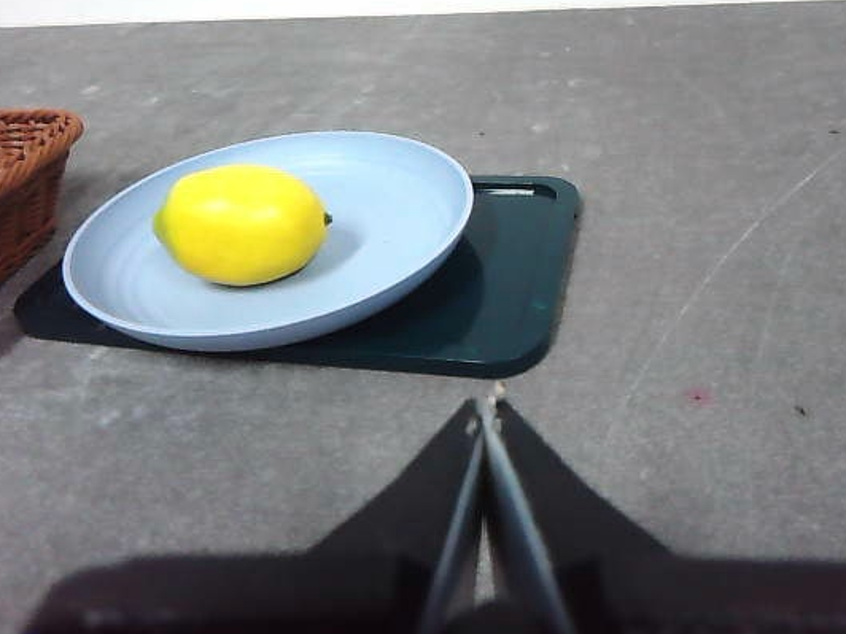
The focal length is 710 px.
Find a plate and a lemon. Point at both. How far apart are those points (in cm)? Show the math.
Plate: at (396, 194), depth ≈ 40.0 cm
Lemon: at (240, 224), depth ≈ 31.6 cm
Gap in the image plane ≈ 6.3 cm
Depth gap = 40.0 − 31.6 = 8.4 cm
Straight-line distance = √(gap in the image plane² + depth gap²) = √(6.3² + 8.4²) = 10.5 cm
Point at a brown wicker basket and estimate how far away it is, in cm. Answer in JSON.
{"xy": [0, 142], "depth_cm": 41.7}
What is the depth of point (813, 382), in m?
0.279
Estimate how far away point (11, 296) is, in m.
0.373
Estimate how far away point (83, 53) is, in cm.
72.5
